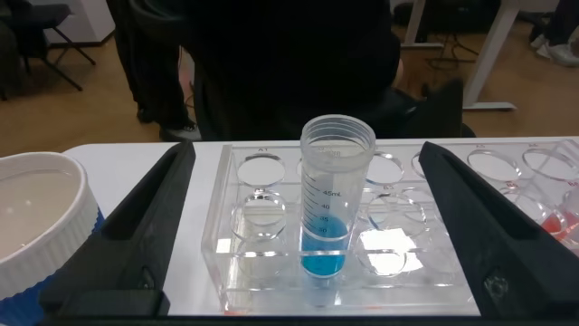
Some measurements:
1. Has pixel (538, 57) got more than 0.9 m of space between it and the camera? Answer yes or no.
yes
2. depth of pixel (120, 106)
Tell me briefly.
I'd estimate 1.74 m.
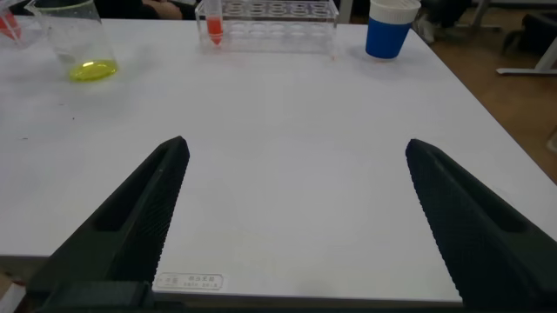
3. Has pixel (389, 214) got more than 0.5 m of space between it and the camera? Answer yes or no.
no
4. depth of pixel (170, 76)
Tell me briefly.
I'd estimate 0.45 m.
